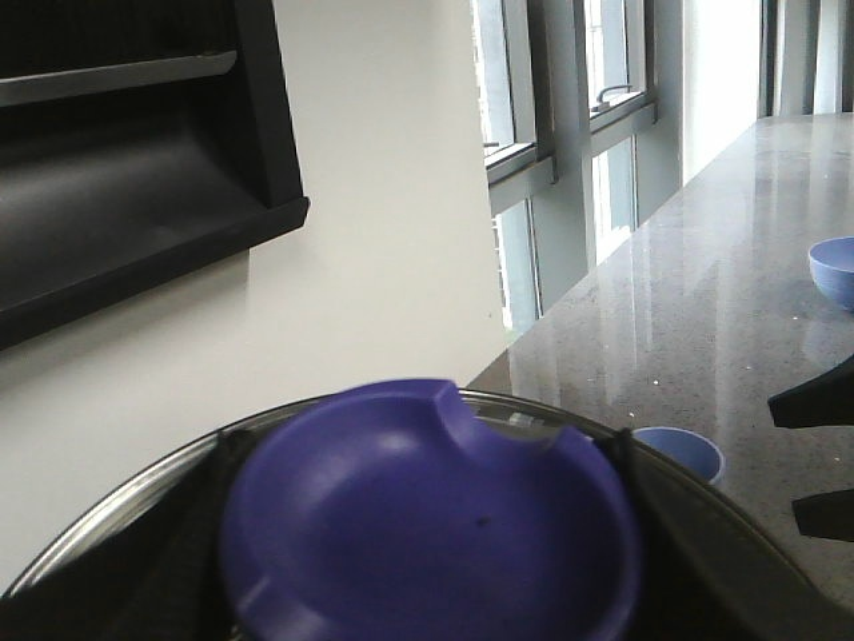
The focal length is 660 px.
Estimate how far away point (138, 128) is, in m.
0.44
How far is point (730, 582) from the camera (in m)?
0.07
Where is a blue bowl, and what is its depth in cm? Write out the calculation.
Pixel: (387, 520)
Opposite edges: (226, 510), (630, 510)
Size in pixels = 630 - 226 = 404 px
Real size ≈ 5.0 cm
Distance from the camera = focal length · real size / size in pixels = 660 · 5.0 / 404 = 8.2 cm
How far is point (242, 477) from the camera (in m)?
0.09
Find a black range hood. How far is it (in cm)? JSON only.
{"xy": [150, 166], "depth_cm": 43.7}
